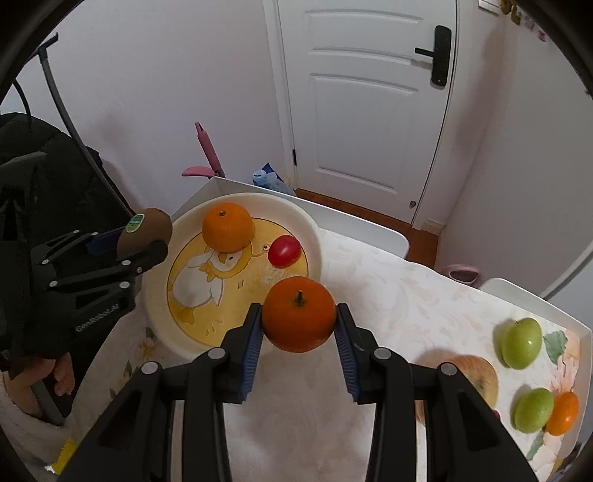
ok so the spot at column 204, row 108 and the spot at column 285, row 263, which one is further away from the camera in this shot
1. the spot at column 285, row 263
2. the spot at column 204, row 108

2

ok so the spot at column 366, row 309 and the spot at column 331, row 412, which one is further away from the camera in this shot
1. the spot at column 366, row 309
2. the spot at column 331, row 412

1

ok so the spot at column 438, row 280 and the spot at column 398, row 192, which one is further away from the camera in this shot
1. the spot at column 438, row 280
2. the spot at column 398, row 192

2

